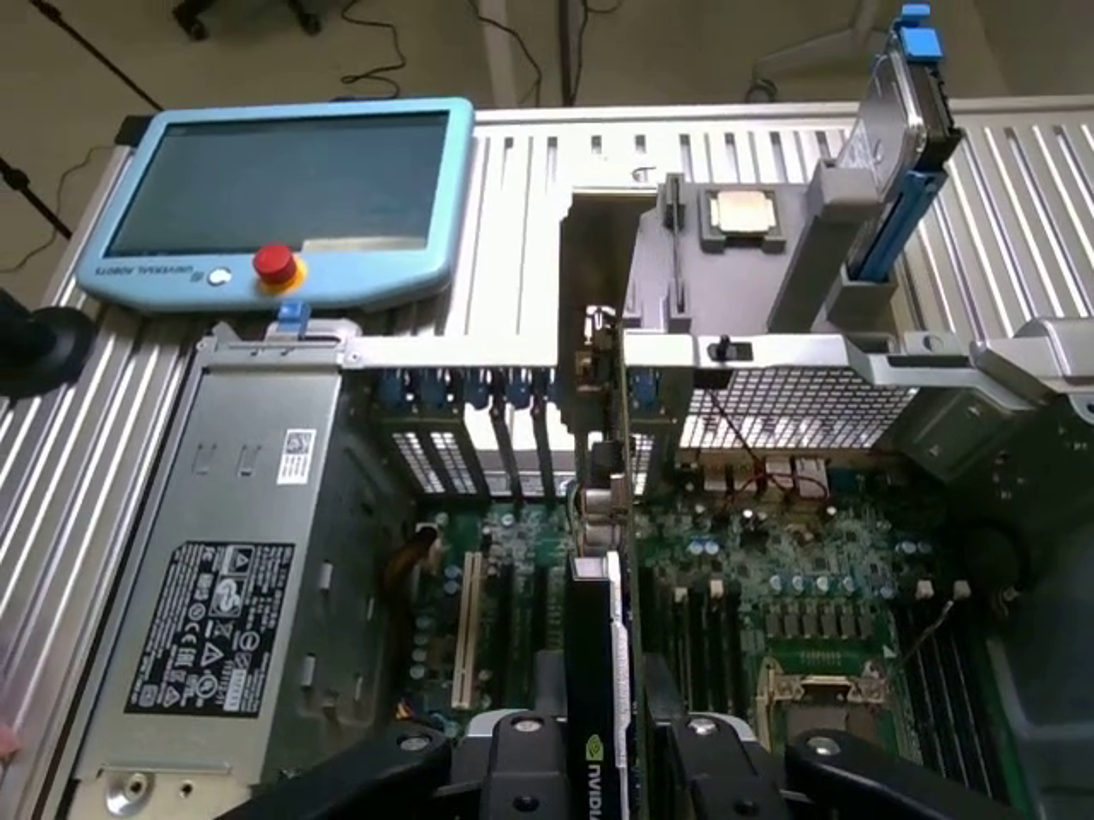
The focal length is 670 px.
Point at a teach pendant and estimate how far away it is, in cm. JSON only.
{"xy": [276, 190], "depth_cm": 55.6}
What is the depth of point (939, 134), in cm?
37.3
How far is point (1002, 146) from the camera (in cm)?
58.6
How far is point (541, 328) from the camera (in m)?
0.516
